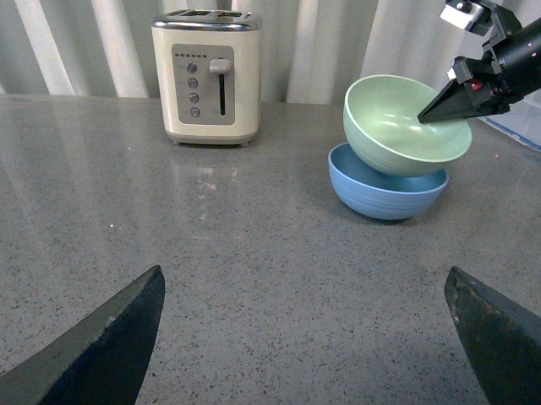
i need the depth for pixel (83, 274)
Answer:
30.0 cm
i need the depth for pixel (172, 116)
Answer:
49.9 cm
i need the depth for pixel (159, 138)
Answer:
57.7 cm
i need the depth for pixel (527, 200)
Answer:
44.2 cm
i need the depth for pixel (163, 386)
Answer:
21.8 cm
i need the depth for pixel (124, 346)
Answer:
7.7 cm
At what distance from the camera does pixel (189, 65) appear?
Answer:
45.7 cm
